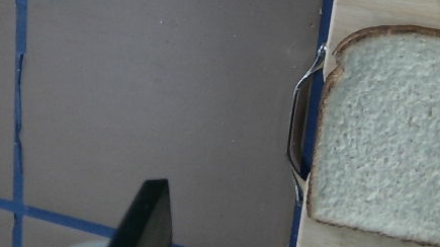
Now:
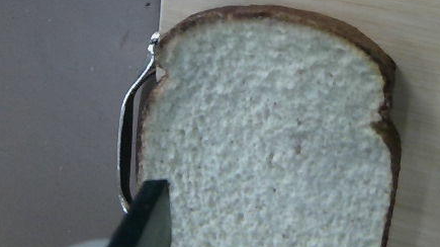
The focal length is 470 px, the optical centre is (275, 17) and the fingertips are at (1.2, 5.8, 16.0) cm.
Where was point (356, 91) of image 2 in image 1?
out of view
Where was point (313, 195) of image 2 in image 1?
[437, 142]
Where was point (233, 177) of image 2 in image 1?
[383, 134]
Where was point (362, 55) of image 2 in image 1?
out of view
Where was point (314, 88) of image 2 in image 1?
out of view
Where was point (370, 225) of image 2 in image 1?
out of view
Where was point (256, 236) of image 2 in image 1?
[397, 171]
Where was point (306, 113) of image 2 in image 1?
[436, 91]
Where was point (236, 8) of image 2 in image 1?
[389, 27]
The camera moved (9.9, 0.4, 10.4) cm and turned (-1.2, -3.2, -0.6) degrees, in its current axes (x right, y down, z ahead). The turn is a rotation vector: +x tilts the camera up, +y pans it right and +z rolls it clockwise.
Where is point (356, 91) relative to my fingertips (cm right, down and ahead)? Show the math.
Match in image 1: out of view, so can't triangulate
Depth ≈ 16.1 cm
Right of the camera = (x − centre x) × depth ÷ focal length = (356 − 275) × 16.1 ÷ 470 = 2.8 cm
Down from the camera = (y − centre y) × depth ÷ focal length = (91 − 17) × 16.1 ÷ 470 = 2.5 cm
From the fingertips = (right, down, depth) − fingertips = (2.8, 2.5, 16.1) − (1.2, 5.8, 16.0) = (1.6, -3.3, 0.1) cm
Between the fingers? no
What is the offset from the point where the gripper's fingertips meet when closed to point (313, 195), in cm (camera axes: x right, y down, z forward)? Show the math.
Match in image 1: (437, 142)
Lens distortion: small
With the camera's turn undone = (437, 142) rotated by (1.2, 3.2, 0.6) degrees = (465, 136)
Disparity in x = 465 − 313 = 152 px
Pixels from centre = 465 − 275 = 190 px
Depth = (focal length × move right − pixels from centre × move ahead) ÷ disparity = (470 × 9.9 − 190 × 10.4) ÷ 152 = (4653 − 1976) ÷ 152 = 2677 ÷ 152 = 17.6 cm
Right of the camera = (x − centre x) × depth ÷ focal length = (313 − 275) × 17.6 ÷ 470 = 1.4 cm
Down from the camera = (y − centre y) × depth ÷ focal length = (195 − 17) × 17.6 ÷ 470 = 6.7 cm
From the fingertips = (right, down, depth) − fingertips = (1.4, 6.7, 17.6) − (1.2, 5.8, 16.0) = (0.2, 0.9, 1.6) cm
Between the fingers? maybe
